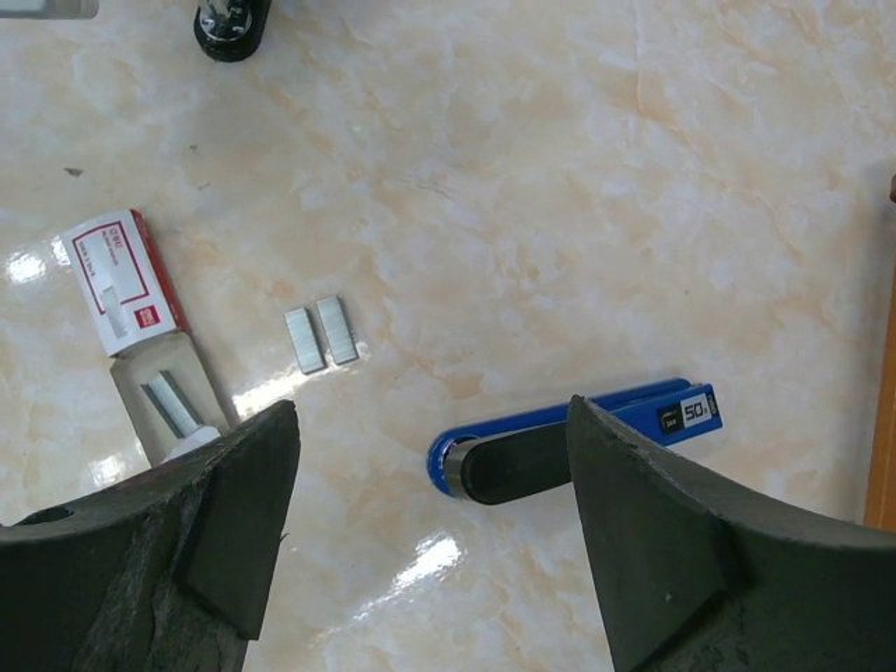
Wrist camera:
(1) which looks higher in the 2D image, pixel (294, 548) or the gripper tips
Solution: The gripper tips.
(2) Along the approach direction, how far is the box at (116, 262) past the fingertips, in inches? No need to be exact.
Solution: 5 in.
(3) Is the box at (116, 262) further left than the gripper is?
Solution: yep
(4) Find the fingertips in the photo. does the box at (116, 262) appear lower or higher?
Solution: Higher.
